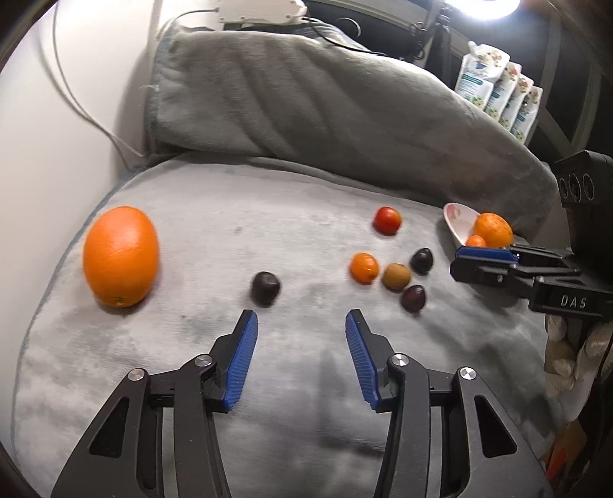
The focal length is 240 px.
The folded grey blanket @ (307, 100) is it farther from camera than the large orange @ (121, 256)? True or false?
true
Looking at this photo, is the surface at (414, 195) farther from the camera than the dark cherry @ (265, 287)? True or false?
true
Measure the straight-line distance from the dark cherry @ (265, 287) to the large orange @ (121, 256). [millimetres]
about 102 millimetres
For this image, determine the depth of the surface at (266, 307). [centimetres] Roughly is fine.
about 17 centimetres
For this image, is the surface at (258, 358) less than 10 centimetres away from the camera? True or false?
false
